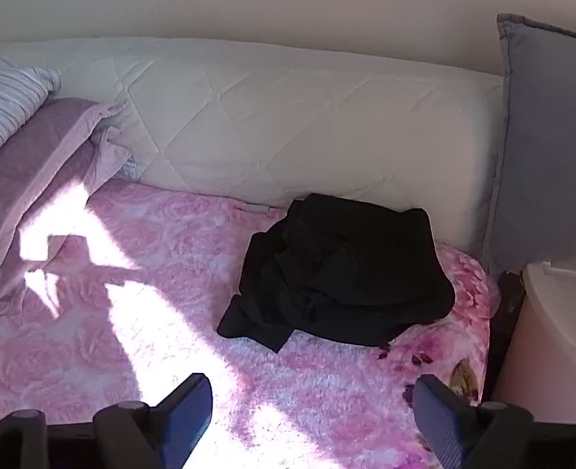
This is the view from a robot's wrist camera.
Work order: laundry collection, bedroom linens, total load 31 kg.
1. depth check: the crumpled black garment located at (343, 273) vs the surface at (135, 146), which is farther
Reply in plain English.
The more distant is the surface at (135, 146).
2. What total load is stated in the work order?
31 kg
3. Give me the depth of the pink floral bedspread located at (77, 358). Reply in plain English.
I'd estimate 70.8 centimeters.
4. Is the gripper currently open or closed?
Open
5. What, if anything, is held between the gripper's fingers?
Nothing is held between the gripper's fingers.
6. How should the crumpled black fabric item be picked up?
Pinch a raised fold and lift gently
